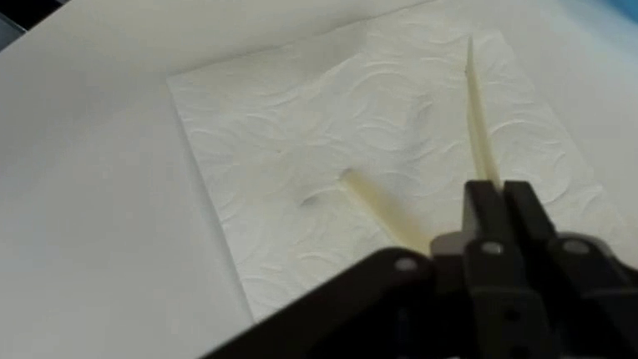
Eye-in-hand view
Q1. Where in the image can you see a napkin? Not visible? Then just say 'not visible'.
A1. (279, 143)

